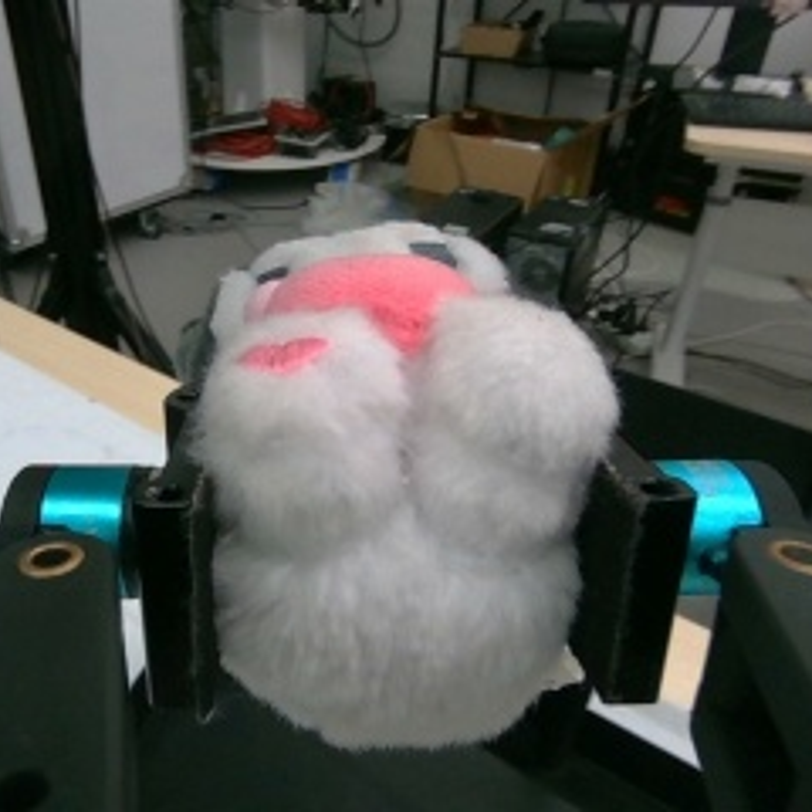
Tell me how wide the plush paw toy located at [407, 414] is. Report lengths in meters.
About 0.043 m

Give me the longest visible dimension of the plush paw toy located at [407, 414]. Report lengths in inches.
About 2.9 in

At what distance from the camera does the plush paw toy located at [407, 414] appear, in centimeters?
About 8.4 cm

